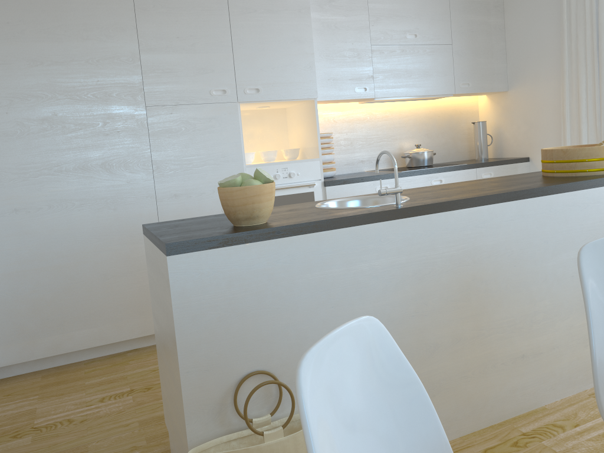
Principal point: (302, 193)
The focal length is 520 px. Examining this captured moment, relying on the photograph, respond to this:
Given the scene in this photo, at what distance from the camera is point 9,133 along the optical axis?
9.80 feet

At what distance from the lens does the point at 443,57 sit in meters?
4.42

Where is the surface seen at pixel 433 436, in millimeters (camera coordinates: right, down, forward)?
(242, 447, 962)

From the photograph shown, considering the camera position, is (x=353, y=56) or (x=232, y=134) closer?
(x=232, y=134)

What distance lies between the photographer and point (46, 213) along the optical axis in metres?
3.08

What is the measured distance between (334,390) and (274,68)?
119 inches

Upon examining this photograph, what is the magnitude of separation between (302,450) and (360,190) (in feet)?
8.08

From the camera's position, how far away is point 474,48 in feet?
14.9

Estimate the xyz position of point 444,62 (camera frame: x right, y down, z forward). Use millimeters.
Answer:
(1206, -1107, 4421)

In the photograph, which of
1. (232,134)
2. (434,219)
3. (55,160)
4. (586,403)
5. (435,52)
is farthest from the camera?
(435,52)

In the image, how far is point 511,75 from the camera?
15.3ft

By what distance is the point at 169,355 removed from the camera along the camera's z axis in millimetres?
1811

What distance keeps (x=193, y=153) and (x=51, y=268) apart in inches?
43.3

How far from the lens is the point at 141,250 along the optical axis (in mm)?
3305

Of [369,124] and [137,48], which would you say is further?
[369,124]

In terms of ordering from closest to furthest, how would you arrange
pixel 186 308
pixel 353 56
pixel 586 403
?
pixel 186 308
pixel 586 403
pixel 353 56

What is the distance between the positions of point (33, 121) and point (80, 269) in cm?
92

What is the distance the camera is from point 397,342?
1.95 meters

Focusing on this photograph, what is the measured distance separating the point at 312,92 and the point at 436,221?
1.97 metres

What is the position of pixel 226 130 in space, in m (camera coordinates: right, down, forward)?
(-0.50, -0.42, 3.49)

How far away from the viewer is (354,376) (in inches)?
34.3

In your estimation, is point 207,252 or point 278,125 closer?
point 207,252

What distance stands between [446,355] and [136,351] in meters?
2.13
